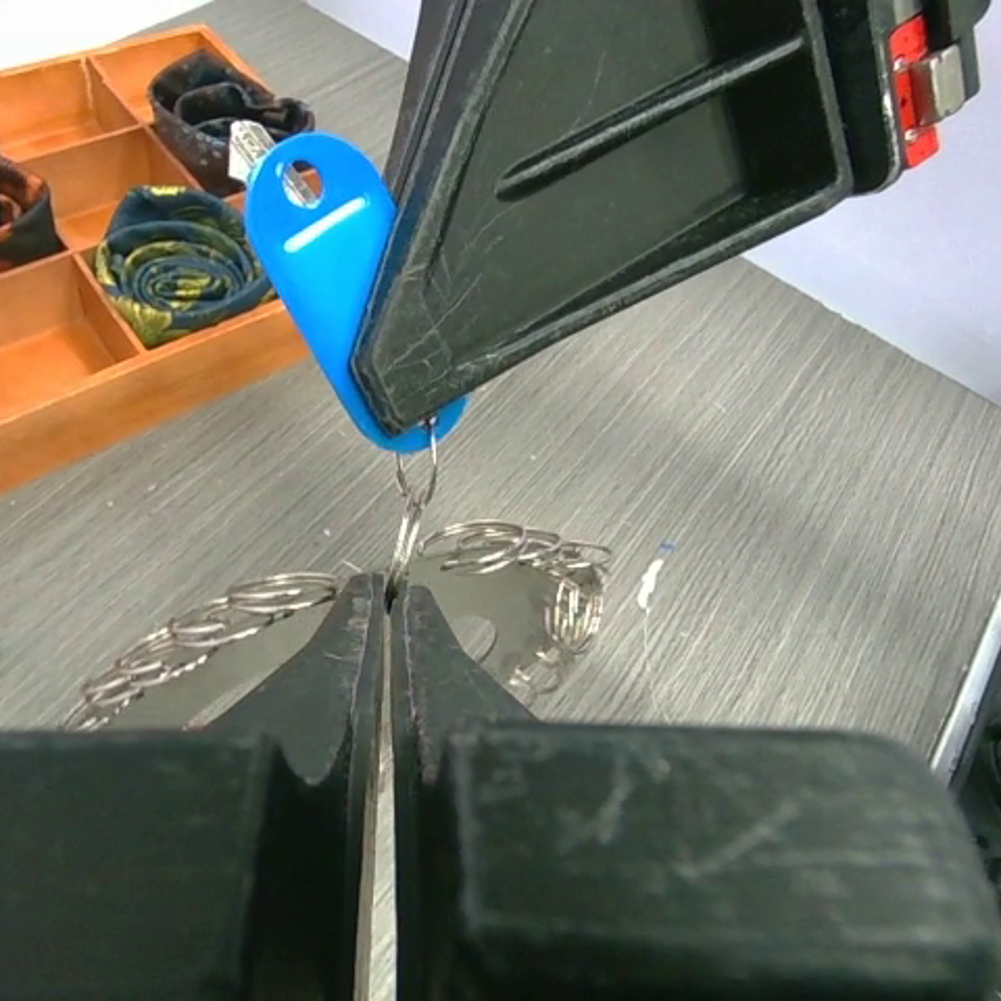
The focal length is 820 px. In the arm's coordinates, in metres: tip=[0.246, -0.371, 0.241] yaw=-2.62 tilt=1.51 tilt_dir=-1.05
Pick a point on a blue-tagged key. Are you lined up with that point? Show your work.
Blue-tagged key: at (322, 226)
Spot straight below the gripper: (382, 597)
Offset right in the picture ~ -0.016 m
Offset up in the picture ~ 0.022 m
Picture right, in the arm's axes = (cos(yaw), sin(yaw)) = (cos(-2.62), sin(-2.62)) = (-0.867, -0.498)
Picture up, in the arm's axes = (-sin(yaw), cos(yaw)) = (0.498, -0.867)
Move = offset right * picture right + offset up * picture up = -0.016 * (-0.867, -0.498) + 0.022 * (0.498, -0.867) = (0.025, -0.011) m
Goal = tip + move = (0.246, -0.371) + (0.025, -0.011) = (0.271, -0.382) m
Distance to move = sqrt(0.025**2 + (-0.011)**2) = 0.027 m
Lined up (within 0.02 m)? 0.027 >= 0.02, so no
